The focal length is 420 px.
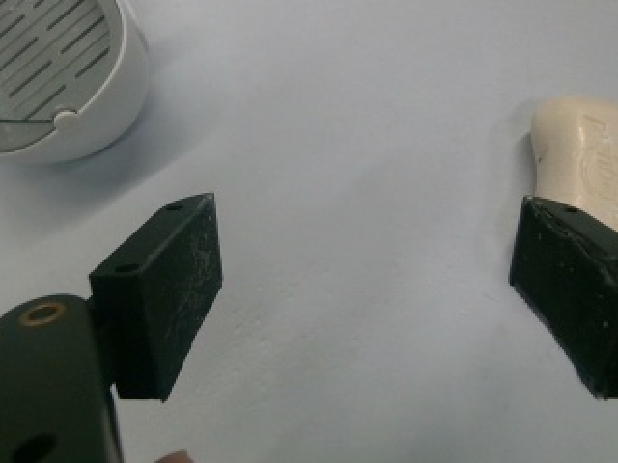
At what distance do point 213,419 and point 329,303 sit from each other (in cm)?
6.7

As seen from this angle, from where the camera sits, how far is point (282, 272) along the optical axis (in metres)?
0.193

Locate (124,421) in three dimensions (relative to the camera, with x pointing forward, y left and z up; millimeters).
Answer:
(175, 74, -77)

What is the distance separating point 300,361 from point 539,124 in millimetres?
156

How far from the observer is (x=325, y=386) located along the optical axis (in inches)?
6.91

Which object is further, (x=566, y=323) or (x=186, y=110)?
(x=186, y=110)

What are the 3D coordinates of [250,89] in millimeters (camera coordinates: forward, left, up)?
(227, 31, 76)

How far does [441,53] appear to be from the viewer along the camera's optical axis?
0.229 metres

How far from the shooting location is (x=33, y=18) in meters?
0.204

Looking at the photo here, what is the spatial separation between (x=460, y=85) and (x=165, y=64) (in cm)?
16.1

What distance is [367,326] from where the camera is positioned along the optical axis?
183mm

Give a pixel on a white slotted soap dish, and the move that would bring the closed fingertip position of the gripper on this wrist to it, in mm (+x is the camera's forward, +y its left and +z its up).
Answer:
(37,72), offset (91, 135, 68)

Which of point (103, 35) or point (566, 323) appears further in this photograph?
point (103, 35)

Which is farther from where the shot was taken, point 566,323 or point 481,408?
point 481,408

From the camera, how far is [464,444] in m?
0.165

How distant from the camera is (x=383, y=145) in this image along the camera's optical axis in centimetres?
21.2

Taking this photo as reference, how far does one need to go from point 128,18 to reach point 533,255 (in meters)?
0.180

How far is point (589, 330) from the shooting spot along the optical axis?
2.96 inches
